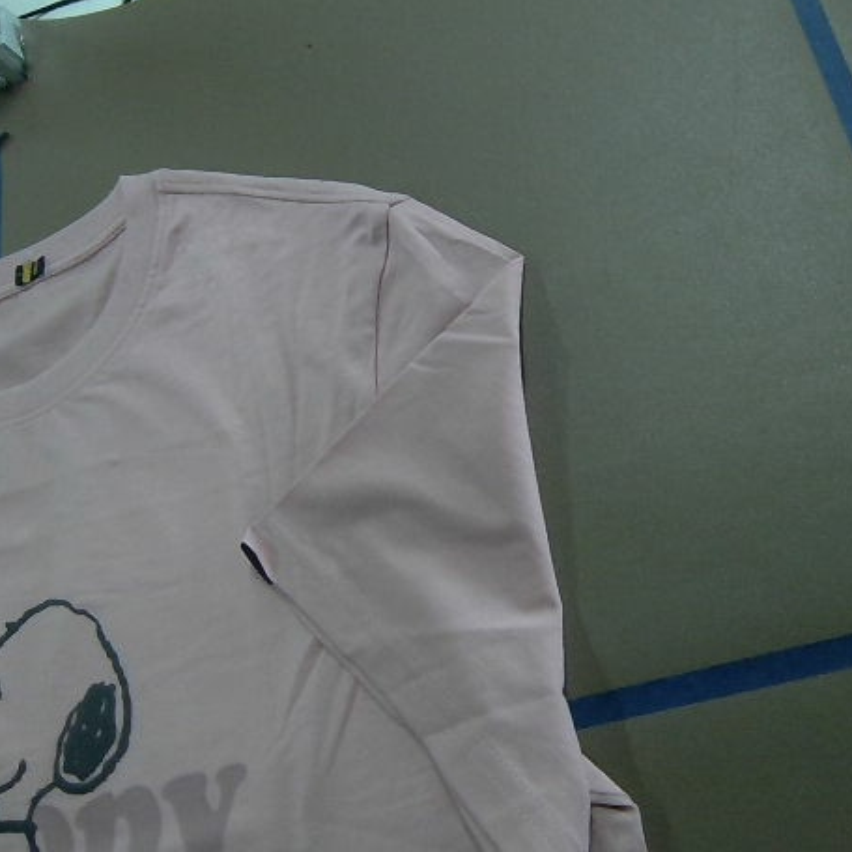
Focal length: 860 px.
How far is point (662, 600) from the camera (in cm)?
29.7
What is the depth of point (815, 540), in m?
0.289
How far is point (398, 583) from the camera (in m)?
0.319
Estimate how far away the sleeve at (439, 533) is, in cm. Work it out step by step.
Real size ≈ 11.4 cm
Opposite edges: (259, 560), (542, 519)
Size in pixels = √((542 − 259)² + (560 − 519)²) = 286 px
Depth = focal length × real size / size in pixels = 860 × 11.4 / 286 = 34.3 cm
